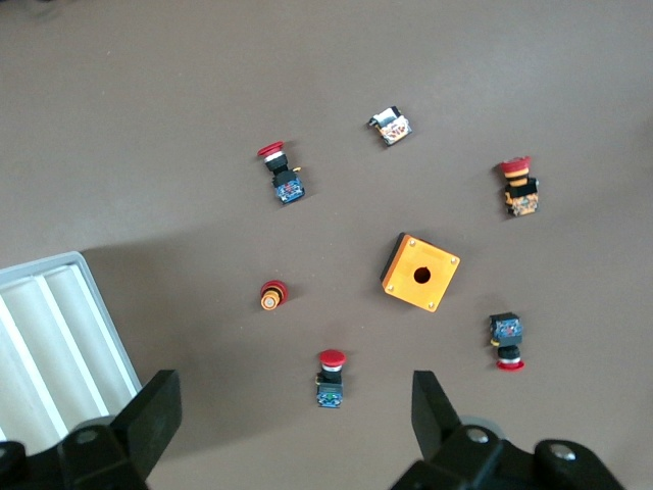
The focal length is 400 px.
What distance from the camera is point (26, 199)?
549mm

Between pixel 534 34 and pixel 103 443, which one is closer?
pixel 103 443

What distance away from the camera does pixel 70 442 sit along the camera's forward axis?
10.2cm

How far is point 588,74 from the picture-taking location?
1.697 ft

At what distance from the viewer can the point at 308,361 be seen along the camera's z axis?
1.921ft

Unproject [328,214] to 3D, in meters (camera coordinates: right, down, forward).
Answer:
(-0.002, -0.048, 0.549)

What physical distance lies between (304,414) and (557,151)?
0.52m

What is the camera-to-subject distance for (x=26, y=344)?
44.7 cm

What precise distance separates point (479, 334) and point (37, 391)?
0.56m

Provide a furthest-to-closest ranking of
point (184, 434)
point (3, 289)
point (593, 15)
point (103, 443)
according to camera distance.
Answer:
point (184, 434), point (593, 15), point (3, 289), point (103, 443)

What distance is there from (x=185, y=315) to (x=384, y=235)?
12.22 inches

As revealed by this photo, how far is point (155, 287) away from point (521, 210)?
519 millimetres

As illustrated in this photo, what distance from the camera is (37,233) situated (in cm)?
55.6

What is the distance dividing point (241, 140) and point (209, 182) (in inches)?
2.84

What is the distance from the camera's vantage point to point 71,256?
541 mm

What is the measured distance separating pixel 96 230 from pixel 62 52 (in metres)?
0.24

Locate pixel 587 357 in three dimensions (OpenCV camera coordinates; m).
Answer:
(0.382, 0.161, 0.581)

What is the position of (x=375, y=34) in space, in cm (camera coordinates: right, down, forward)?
(6.0, -28.0, 51.1)

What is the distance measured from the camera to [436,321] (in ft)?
1.88

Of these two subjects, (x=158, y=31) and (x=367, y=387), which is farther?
(x=367, y=387)

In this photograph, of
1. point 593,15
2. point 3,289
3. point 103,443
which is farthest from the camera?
point 593,15

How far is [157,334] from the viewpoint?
0.58 m

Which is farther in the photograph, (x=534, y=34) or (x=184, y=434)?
(x=184, y=434)
